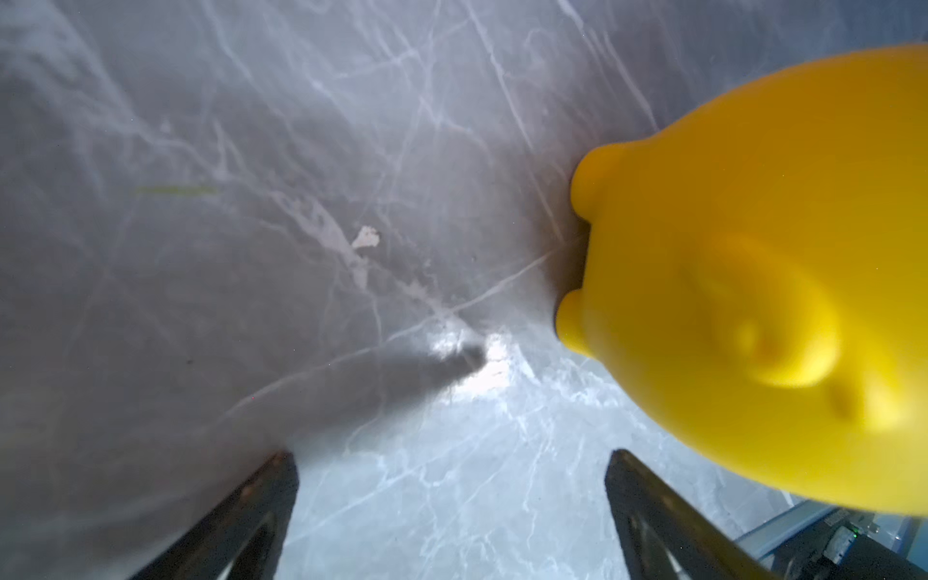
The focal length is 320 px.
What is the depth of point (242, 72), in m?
0.07
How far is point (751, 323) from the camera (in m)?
0.07
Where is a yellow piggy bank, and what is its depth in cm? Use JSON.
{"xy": [784, 315], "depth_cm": 6.1}
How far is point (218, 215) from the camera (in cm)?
7.7
